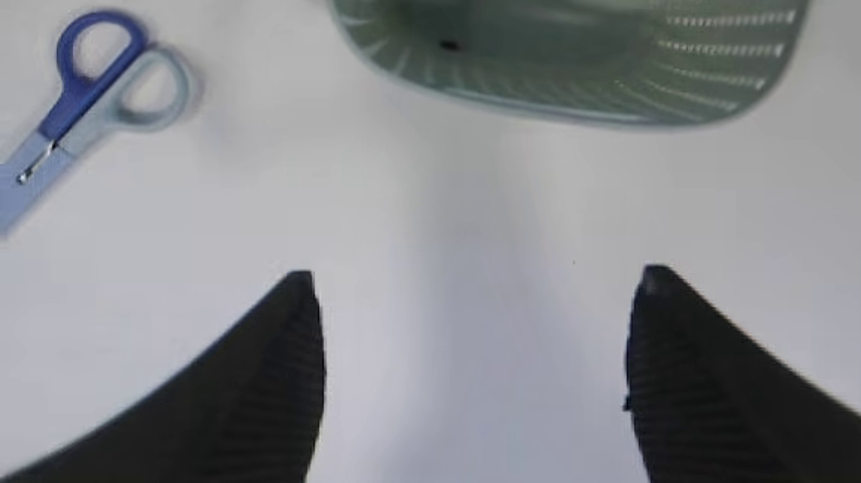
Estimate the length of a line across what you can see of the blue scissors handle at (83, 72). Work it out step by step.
Actual size ≈ 2.5 cm
Edge pixels: (56, 48), (105, 92)
Apparent size = √((105 - 56)² + (92 - 48)²) = 66 px
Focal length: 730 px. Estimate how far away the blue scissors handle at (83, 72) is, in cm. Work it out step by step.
Distance from the camera = focal length × actual size / apparent size = 730 × 2.5 / 66 = 27.7 cm
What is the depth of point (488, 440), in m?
0.319
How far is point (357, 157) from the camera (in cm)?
30.4
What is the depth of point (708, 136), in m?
0.323
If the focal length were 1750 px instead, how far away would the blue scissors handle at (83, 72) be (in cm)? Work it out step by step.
Distance from the camera = focal length × actual size / apparent size = 1750 × 2.5 / 66 = 66.3 cm
